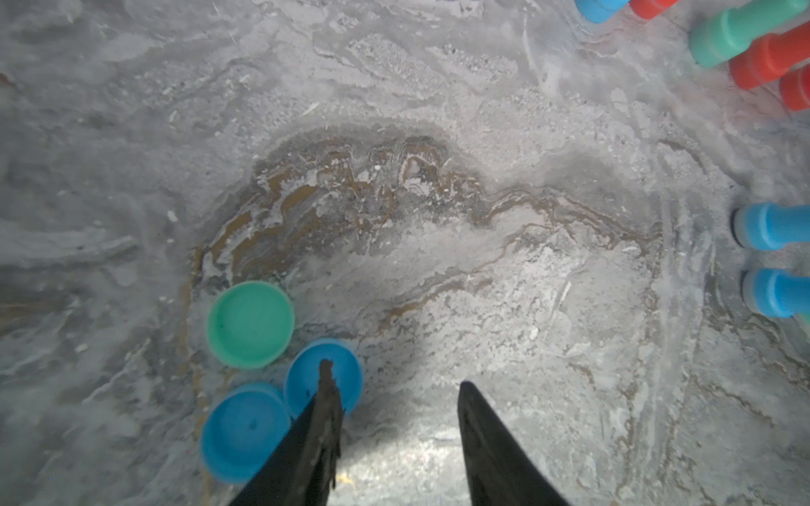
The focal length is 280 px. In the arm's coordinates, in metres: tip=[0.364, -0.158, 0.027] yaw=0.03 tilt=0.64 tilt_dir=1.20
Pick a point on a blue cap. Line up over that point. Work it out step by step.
Blue cap: pixel (246, 427)
Going straight down, the gripper lands at: (387, 381)
Gap right in the image ≈ -0.048 m
Gap up in the image ≈ -0.008 m
Image right, in the arm's axes = (cos(yaw), sin(yaw)) = (cos(0.03), sin(0.03)) = (1.000, 0.030)
Image up, in the arm's axes = (-sin(yaw), cos(yaw)) = (-0.030, 1.000)
Move = gap right * image right + gap up * image up = -0.048 * (1.000, 0.030) + (-0.008) * (-0.030, 1.000) = (-0.048, -0.009) m
Target = tip + move = (0.364, -0.158) + (-0.048, -0.009) = (0.316, -0.167) m
Distance to move = sqrt((-0.048)^2 + (-0.009)^2) = 0.049 m
Lined up to begin with (within 0.02 m)? 0.049 >= 0.02, so no
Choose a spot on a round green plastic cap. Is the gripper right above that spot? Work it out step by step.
Round green plastic cap: pixel (251, 317)
Going straight down, the gripper lands at: (387, 381)
Gap right in the image ≈ -0.048 m
Gap up in the image ≈ 0.025 m
Image right, in the arm's axes = (cos(yaw), sin(yaw)) = (cos(0.03), sin(0.03)) = (1.000, 0.030)
Image up, in the arm's axes = (-sin(yaw), cos(yaw)) = (-0.030, 1.000)
Move = gap right * image right + gap up * image up = -0.048 * (1.000, 0.030) + 0.025 * (-0.030, 1.000) = (-0.049, 0.024) m
Target = tip + move = (0.364, -0.158) + (-0.049, 0.024) = (0.315, -0.134) m
Distance to move = sqrt((-0.049)^2 + 0.024^2) = 0.055 m
Lined up (within 0.02 m)? 0.055 >= 0.02, so no
